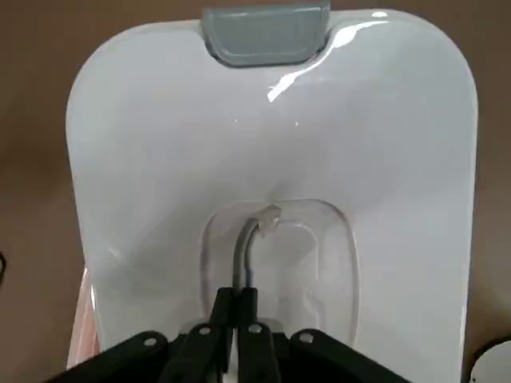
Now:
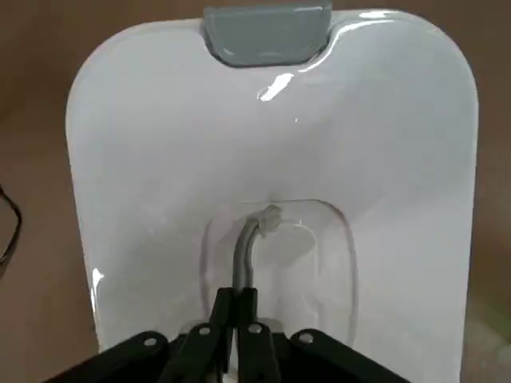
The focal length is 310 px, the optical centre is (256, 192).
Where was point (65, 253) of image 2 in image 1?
[44, 292]
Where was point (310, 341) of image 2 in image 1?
on the gripper
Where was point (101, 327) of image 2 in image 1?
moved
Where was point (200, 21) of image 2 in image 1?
moved
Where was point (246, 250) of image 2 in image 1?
moved
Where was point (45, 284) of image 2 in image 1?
[26, 318]
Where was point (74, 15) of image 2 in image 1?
[50, 96]
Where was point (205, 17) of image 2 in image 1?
moved
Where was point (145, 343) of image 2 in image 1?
on the gripper
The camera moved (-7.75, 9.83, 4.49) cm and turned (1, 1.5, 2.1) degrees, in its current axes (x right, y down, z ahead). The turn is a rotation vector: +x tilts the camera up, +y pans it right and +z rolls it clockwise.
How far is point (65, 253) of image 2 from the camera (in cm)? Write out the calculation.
Same point in image 1: (44, 292)
Lens distortion: small
Without the rotation = (44, 292) rotated by (-1, -1.5, -2.1) degrees = (35, 308)
Disparity in y = 308 - 253 = 55 px
Pixels from centre = 308 - 192 = 116 px
Depth = (focal length · move down - pixels from centre · move ahead) / disparity = (310 · 9.83 - 116 · 4.49) / 55 = (3047.3 - 520.84) / 55 = 2526.46 / 55 = 45.9 cm
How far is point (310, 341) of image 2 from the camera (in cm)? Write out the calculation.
Same point in image 1: it moves with the camera, so can't triangulate
Depth by eye ≈ 9.9 cm
